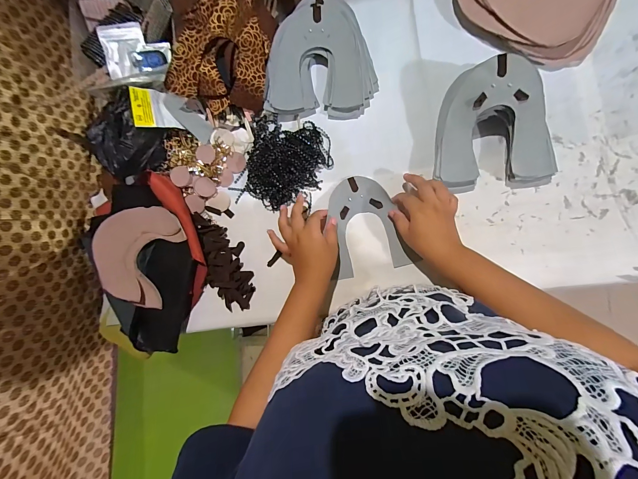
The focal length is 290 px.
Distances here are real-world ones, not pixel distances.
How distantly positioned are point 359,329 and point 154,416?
810 mm

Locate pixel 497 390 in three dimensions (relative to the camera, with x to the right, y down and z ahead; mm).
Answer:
(99, 83, 158)

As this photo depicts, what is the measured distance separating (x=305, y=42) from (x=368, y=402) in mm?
533

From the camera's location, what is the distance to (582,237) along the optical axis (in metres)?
0.42

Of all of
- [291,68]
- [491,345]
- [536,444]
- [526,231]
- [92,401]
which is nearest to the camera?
[536,444]

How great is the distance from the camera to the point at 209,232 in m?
0.51

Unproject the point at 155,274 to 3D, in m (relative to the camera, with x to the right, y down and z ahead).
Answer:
(-0.285, 0.060, 0.496)

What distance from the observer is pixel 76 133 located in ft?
1.78

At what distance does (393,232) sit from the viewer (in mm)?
463

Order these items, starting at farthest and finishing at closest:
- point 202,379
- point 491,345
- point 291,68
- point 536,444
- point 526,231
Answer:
point 202,379, point 291,68, point 526,231, point 491,345, point 536,444

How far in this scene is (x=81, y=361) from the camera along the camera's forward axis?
0.55 meters

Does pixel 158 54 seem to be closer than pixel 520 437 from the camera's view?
No

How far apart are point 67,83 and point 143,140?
0.698ft

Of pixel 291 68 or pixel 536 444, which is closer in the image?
pixel 536 444

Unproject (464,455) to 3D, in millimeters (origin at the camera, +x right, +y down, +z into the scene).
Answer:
(72, 107, 141)

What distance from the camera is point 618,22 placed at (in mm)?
435

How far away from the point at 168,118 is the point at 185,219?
0.18 m

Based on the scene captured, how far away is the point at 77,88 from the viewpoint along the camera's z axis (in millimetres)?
550

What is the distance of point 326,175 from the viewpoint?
0.49m

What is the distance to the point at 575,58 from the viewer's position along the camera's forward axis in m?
0.44

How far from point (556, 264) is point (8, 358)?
0.82m

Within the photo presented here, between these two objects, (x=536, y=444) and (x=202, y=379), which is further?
(x=202, y=379)

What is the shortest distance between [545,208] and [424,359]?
1.281 feet
